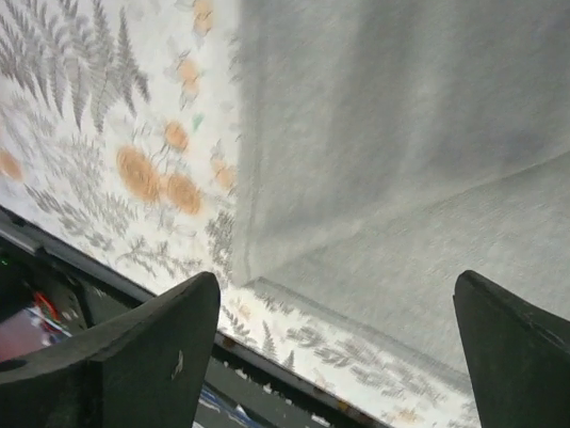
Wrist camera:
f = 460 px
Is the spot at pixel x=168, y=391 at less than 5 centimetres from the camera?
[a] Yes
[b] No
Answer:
[b] No
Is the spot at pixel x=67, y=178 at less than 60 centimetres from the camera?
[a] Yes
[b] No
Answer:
[a] Yes
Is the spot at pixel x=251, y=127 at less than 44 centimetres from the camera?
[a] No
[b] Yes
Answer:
[b] Yes
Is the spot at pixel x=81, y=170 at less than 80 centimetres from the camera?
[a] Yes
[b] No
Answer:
[a] Yes
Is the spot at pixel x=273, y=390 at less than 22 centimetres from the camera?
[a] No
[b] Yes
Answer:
[a] No
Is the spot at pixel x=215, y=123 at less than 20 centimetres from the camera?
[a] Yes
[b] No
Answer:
[b] No
